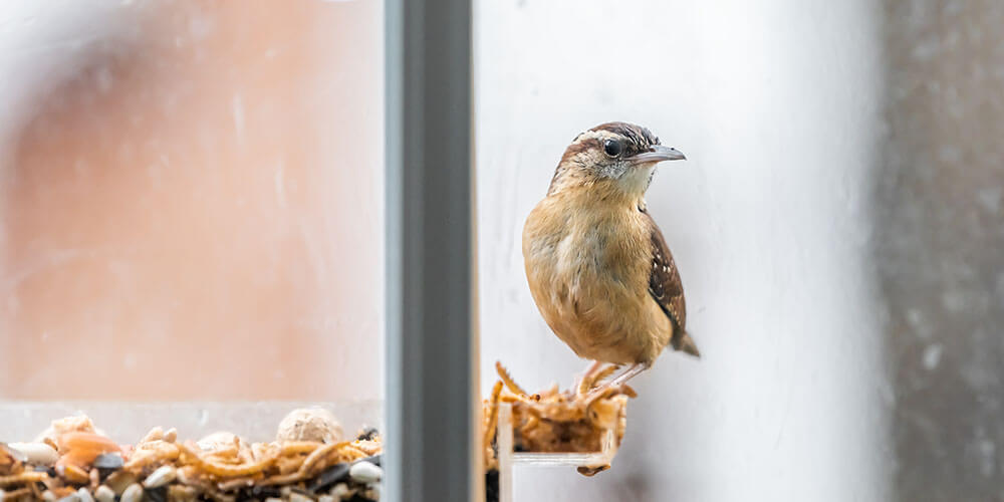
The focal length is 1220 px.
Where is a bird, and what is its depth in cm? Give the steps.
Pixel: (606, 254)
Endpoints: (592, 128), (620, 385)
Size in pixels = sqrt((620 - 592)^2 + (385 - 128)^2) = 259 px
Physical size ≈ 8.3 cm
Distance = focal length * physical size / size in pixels = 1220 * 8.3 / 259 = 39.1 cm
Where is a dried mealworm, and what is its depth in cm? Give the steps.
Pixel: (224, 468)
Endpoints: (181, 452), (266, 468)
Size in pixels = sqrt((266 - 181)^2 + (468 - 452)^2) = 86 px
Physical size ≈ 2.4 cm
Distance = focal length * physical size / size in pixels = 1220 * 2.4 / 86 = 34.0 cm
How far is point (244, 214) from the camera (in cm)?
37.6
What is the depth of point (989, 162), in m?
0.520
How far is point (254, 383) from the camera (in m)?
0.367
